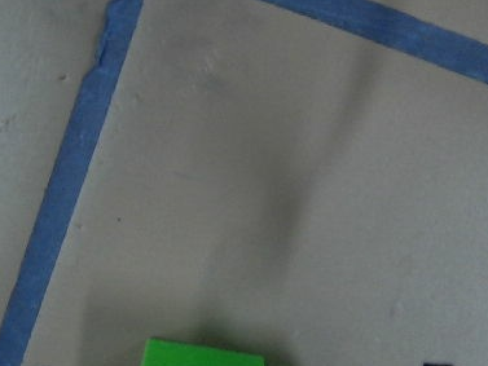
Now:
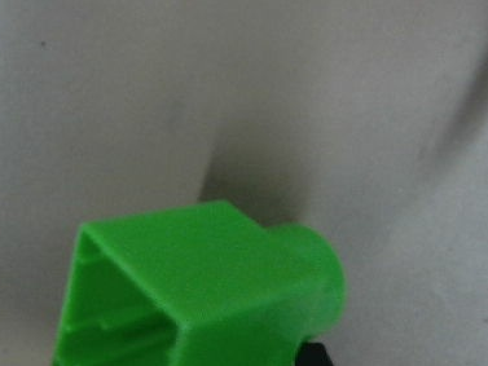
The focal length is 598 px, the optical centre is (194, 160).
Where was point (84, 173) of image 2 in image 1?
[140, 312]
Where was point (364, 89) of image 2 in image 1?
[347, 260]
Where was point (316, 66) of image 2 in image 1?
[313, 243]
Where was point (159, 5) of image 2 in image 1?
[203, 197]
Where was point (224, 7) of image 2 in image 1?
[249, 200]
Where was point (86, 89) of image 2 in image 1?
[147, 252]
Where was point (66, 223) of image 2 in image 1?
[123, 349]
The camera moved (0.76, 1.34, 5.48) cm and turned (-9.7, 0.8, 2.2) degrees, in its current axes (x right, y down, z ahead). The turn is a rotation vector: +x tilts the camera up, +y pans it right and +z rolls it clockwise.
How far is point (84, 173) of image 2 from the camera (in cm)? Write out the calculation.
In image 1: (140, 312)
Lens distortion: small
With the camera's turn undone = (140, 312) rotated by (9.7, -0.8, -2.2) degrees = (137, 210)
Disparity in x = 137 - 84 = 53 px
Pixels from centre = 137 - 194 = -57 px
Depth = (focal length * move right - pixels from centre * move ahead) / disparity = (598 * 0.76 - (-57) * 5.48) / 53 = (454.48 - (-312.36)) / 53 = 766.84 / 53 = 14.5 cm
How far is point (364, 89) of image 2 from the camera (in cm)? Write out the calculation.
In image 1: (347, 260)
Lens distortion: small
With the camera's turn undone = (347, 260) rotated by (9.7, -0.8, -2.2) degrees = (338, 152)
Disparity in y = 152 - 89 = 63 px
Pixels from centre = 152 - 160 = -8 px
Depth = (focal length * move down - pixels from centre * move ahead) / disparity = (598 * 1.34 - (-8) * 5.48) / 63 = (801.32 - (-43.84)) / 63 = 845.16 / 63 = 13.4 cm
